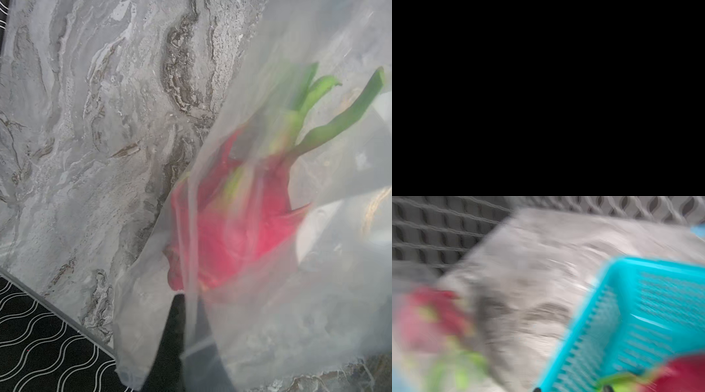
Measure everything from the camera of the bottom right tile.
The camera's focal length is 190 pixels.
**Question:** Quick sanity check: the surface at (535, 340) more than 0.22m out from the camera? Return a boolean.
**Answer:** true

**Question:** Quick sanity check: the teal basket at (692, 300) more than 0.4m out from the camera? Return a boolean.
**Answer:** false

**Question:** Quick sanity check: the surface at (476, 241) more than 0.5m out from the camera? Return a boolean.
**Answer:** true

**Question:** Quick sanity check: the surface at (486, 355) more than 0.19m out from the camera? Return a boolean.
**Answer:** true

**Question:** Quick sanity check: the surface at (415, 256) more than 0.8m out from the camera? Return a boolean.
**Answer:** false

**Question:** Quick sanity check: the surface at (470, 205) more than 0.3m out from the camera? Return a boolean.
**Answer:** true

